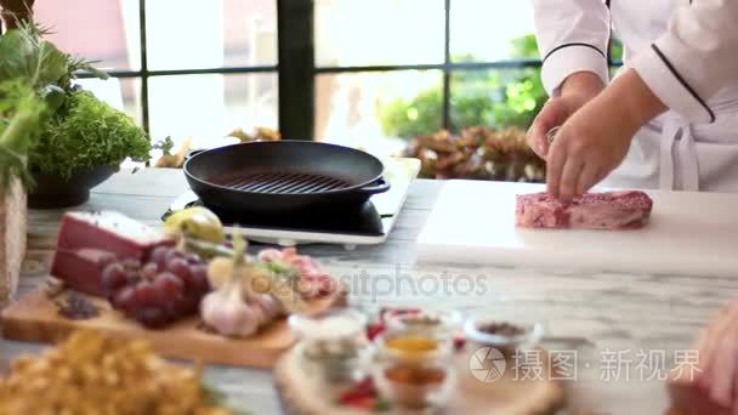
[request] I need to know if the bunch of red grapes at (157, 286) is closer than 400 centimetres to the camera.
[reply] Yes
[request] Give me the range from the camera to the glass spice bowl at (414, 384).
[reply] 150.5 centimetres from the camera.
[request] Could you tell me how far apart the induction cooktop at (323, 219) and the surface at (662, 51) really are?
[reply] I'd say 48.8 centimetres.
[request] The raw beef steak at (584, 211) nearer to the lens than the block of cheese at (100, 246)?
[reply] No
